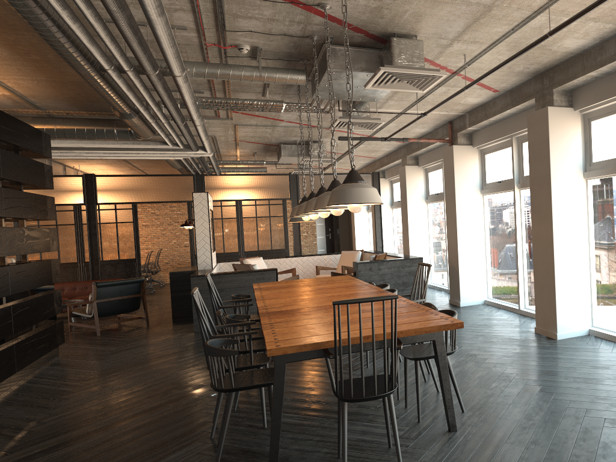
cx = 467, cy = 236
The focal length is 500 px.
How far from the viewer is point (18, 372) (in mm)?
5127

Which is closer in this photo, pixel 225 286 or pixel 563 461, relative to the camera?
pixel 563 461

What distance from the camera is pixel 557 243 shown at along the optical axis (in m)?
5.75

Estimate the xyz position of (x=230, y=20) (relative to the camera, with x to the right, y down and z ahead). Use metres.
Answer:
(-1.88, -1.71, 3.97)

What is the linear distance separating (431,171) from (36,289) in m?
6.85

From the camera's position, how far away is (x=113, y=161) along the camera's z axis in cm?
1096

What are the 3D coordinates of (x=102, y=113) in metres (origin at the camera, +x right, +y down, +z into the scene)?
(-4.84, -1.63, 6.64)

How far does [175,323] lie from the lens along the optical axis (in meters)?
8.08

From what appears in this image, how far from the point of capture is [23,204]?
5341 mm

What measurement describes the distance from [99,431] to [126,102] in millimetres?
3347

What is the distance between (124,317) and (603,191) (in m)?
8.47

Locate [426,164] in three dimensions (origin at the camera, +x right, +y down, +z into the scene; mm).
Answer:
(-841, -1499, 10485)

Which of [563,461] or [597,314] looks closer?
[563,461]

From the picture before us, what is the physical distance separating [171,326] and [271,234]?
4939mm

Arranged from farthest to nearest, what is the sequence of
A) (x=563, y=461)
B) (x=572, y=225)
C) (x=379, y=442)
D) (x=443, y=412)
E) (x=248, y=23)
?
1. (x=572, y=225)
2. (x=248, y=23)
3. (x=443, y=412)
4. (x=379, y=442)
5. (x=563, y=461)

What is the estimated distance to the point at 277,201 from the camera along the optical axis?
12603 millimetres

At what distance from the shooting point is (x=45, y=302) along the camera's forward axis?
578 centimetres

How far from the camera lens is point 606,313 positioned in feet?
19.0

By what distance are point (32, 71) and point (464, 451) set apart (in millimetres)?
5514

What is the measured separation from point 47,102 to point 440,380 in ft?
20.2

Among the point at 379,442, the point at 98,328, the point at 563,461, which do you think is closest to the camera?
the point at 563,461

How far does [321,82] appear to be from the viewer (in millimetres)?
4972

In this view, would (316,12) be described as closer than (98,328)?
Yes
